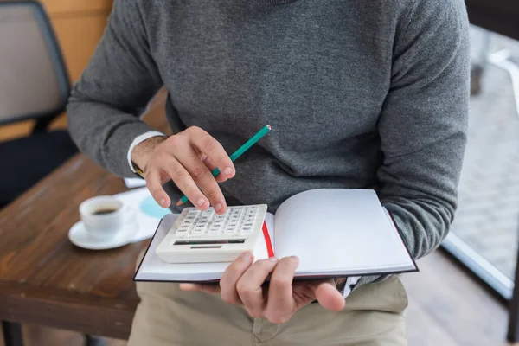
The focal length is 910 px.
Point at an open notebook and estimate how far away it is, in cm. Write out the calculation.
Pixel: (308, 238)
Endpoints: (142, 261), (396, 230)
Size in pixels = √((396 - 142)² + (261 - 230)²) = 256 px
Physical size ≈ 31.1 cm
Distance from the camera = focal length · physical size / size in pixels = 910 · 31.1 / 256 = 110.6 cm
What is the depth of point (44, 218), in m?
1.510
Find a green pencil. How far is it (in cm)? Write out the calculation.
Pixel: (236, 154)
Endpoints: (177, 205), (269, 126)
Size in pixels = √((269 - 177)² + (205 - 126)²) = 121 px
Physical size ≈ 15.1 cm
Distance from the camera = focal length · physical size / size in pixels = 910 · 15.1 / 121 = 113.6 cm
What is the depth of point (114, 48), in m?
1.375
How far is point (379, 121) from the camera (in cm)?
125.5
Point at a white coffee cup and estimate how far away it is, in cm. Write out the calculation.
Pixel: (105, 216)
Endpoints: (80, 216), (134, 216)
Size in pixels = 134 - 80 = 54 px
Physical size ≈ 8.4 cm
Distance from the camera = focal length · physical size / size in pixels = 910 · 8.4 / 54 = 141.6 cm
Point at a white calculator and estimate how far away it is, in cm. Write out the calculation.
Pixel: (213, 234)
Endpoints: (156, 250), (264, 220)
Size in pixels = √((264 - 156)² + (250 - 220)²) = 112 px
Physical size ≈ 13.7 cm
Distance from the camera = focal length · physical size / size in pixels = 910 · 13.7 / 112 = 111.3 cm
